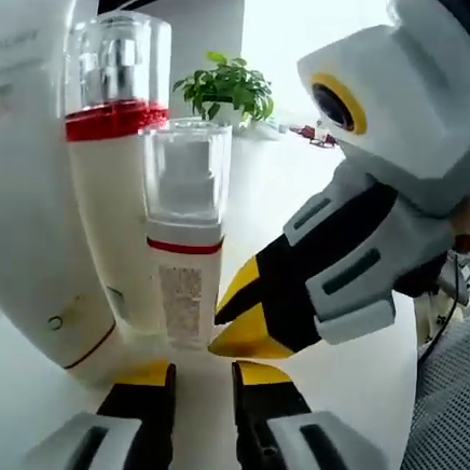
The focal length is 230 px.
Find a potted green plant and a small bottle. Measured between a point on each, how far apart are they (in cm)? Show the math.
Potted green plant: at (229, 94), depth ≈ 66.3 cm
Small bottle: at (188, 150), depth ≈ 6.3 cm
Gap in the image plane ≈ 57.0 cm
Depth gap = 66.3 - 6.3 = 60.0 cm
Total distance = √(gap in the image plane² + depth gap²) = √(57.0² + 60.0²) = 82.8 cm
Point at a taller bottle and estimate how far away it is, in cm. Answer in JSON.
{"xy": [116, 91], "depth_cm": 5.9}
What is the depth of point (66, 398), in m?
0.096
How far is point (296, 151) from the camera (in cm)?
63.1
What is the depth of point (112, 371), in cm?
11.5
